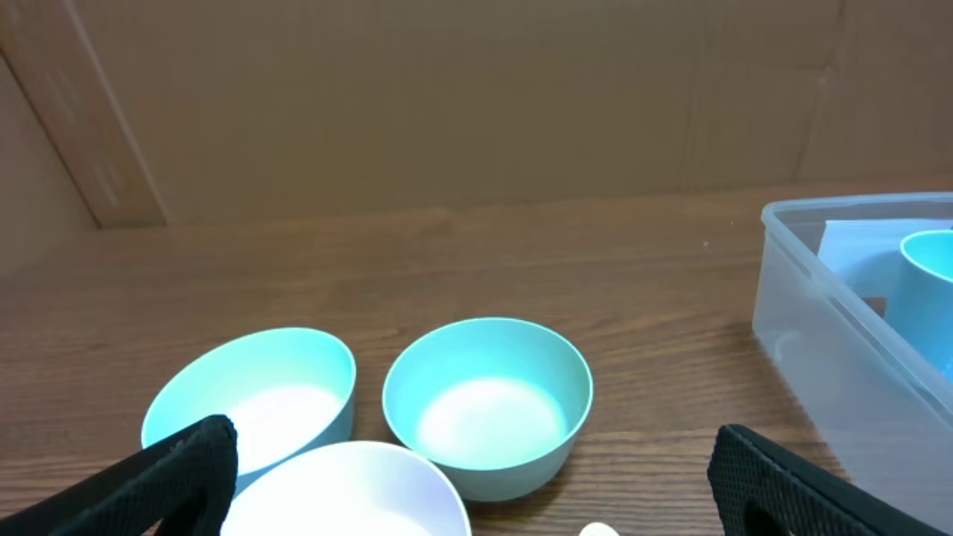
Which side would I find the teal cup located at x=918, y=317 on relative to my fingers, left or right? Easy: right.
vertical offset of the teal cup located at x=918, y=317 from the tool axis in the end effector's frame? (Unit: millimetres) The gripper's vertical error to the teal cup located at x=918, y=317, expressed in its own frame, is 78 mm down.
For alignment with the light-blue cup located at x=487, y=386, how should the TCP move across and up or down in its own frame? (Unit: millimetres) It's 6 mm to the right and 146 mm down.
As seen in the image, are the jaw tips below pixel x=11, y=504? No.
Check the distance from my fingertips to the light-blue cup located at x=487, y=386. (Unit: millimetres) Close to 241 mm.
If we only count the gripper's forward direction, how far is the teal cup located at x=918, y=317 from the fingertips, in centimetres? About 17.2 cm along the axis.
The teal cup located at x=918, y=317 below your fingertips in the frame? No.
